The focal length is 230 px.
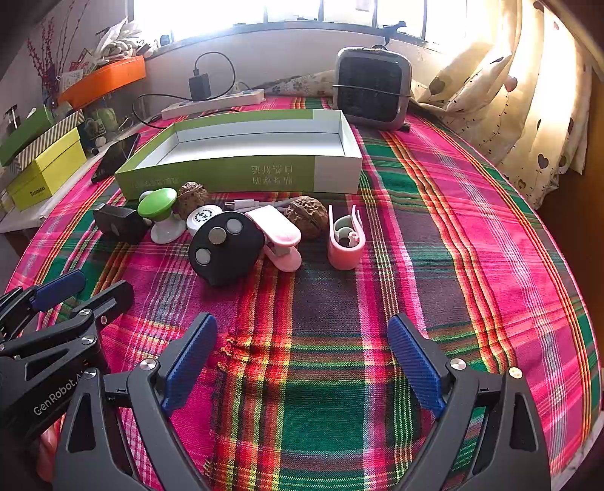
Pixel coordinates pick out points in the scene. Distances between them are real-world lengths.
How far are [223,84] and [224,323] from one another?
64.5cm

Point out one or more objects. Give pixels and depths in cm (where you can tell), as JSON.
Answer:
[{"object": "pink U-shaped clip", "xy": [345, 241]}, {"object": "pink plastic clip", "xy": [279, 235], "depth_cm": 12.7}, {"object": "small grey fan heater", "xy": [372, 88], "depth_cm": 26.4}]

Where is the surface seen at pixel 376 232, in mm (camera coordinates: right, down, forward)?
(55, -15, 162)

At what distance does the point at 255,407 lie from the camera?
89 mm

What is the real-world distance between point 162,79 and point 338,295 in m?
0.755

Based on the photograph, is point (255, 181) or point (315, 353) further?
point (255, 181)

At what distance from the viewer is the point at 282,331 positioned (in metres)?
0.115

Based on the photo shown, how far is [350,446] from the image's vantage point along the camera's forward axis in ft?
0.247

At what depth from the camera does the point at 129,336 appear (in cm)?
10.7

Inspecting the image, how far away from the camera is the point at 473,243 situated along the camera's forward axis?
0.509 feet

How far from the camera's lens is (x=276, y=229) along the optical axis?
0.131 meters

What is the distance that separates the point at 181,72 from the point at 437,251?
73.3cm

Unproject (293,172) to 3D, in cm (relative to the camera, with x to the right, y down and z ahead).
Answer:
(-0.5, -6.5, 17.8)

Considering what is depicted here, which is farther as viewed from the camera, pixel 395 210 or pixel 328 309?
pixel 395 210

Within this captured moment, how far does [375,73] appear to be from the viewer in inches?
9.67

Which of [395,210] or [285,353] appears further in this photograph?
[395,210]

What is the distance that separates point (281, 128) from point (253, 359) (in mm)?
279

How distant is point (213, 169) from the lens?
0.175 metres
